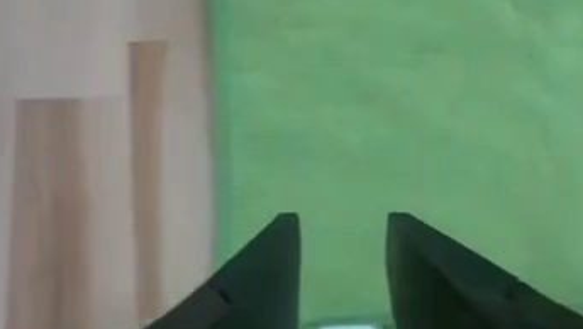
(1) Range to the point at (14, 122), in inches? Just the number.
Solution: 8.3
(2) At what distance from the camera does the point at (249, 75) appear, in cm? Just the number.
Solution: 23.8
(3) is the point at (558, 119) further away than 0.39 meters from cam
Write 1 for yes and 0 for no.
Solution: 0
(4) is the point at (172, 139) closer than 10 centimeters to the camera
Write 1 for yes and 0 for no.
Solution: 0
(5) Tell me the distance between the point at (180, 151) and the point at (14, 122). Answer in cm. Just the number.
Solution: 6.4
